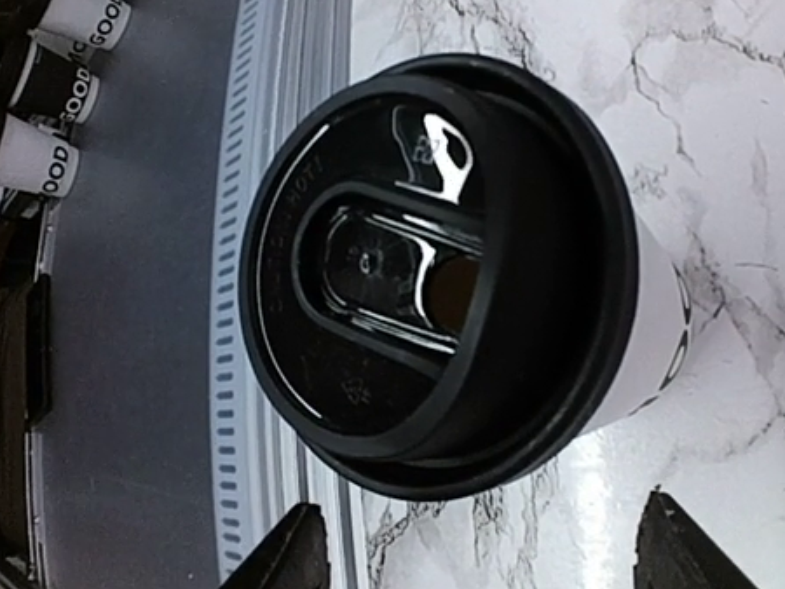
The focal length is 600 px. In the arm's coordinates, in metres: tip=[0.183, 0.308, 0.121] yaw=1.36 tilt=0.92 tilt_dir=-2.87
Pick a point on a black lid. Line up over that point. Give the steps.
Black lid: at (442, 246)
Spot straight below the gripper: (656, 474)
Gap right in the image: about 0.000 m
Gap up in the image: about 0.049 m
Image right, in the arm's axes = (cos(yaw), sin(yaw)) = (cos(1.36), sin(1.36)) = (0.209, 0.978)
Image up, in the arm's axes = (-sin(yaw), cos(yaw)) = (-0.978, 0.209)
Move = gap right * image right + gap up * image up = 0.000 * (0.209, 0.978) + 0.049 * (-0.978, 0.209) = (-0.048, 0.010) m
Goal = tip + move = (0.183, 0.308) + (-0.048, 0.010) = (0.135, 0.318) m
Distance to move = sqrt((-0.048)^2 + 0.010^2) = 0.049 m
Lined up before moving (within 0.02 m)? 0.049 >= 0.02, so no
